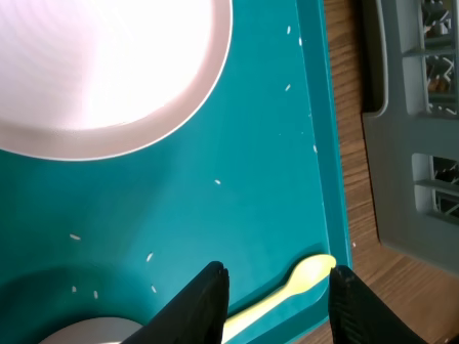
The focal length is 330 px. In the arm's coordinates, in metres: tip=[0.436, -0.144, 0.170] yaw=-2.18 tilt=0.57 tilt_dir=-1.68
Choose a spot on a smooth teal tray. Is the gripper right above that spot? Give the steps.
Smooth teal tray: pixel (142, 202)
Going straight down, the gripper lands at: (163, 166)
Error right in the picture ≈ -0.016 m
Error up in the picture ≈ -0.024 m
Picture right, in the arm's axes = (cos(yaw), sin(yaw)) = (cos(-2.18), sin(-2.18)) = (-0.572, -0.820)
Picture up, in the arm's axes = (-sin(yaw), cos(yaw)) = (0.820, -0.572)
Move = error right × picture right + error up × picture up = -0.016 × (-0.572, -0.820) + (-0.024) × (0.820, -0.572) = (-0.011, 0.027) m
Target = tip + move = (0.436, -0.144) + (-0.011, 0.027) = (0.425, -0.117) m
Length of the move = √((-0.011)² + 0.027²) = 0.029 m
Lined up (within 0.02 m)? 0.029 ≥ 0.02, so no
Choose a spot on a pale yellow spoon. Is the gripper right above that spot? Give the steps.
Pale yellow spoon: pixel (314, 267)
Going straight down, the gripper lands at: (163, 166)
Error right in the picture ≈ 0.132 m
Error up in the picture ≈ -0.110 m
Picture right, in the arm's axes = (cos(yaw), sin(yaw)) = (cos(-2.18), sin(-2.18)) = (-0.572, -0.820)
Picture up, in the arm's axes = (-sin(yaw), cos(yaw)) = (0.820, -0.572)
Move = error right × picture right + error up × picture up = 0.132 × (-0.572, -0.820) + (-0.110) × (0.820, -0.572) = (-0.166, -0.045) m
Target = tip + move = (0.436, -0.144) + (-0.166, -0.045) = (0.270, -0.189) m
Length of the move = √((-0.166)² + (-0.045)²) = 0.172 m
Lined up (within 0.02 m)? 0.172 ≥ 0.02, so no
